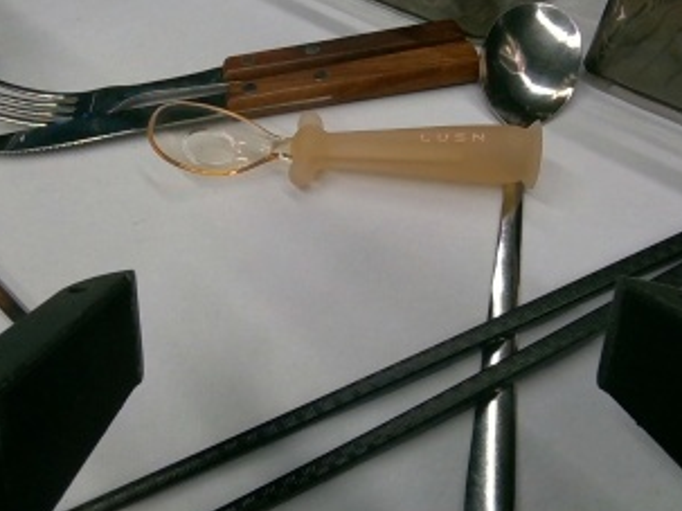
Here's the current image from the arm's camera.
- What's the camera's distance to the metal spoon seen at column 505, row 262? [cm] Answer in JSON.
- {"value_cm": 14.4}
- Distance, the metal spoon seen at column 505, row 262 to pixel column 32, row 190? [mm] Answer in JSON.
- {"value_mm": 165}
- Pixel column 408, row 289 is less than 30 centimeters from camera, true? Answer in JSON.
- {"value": true}
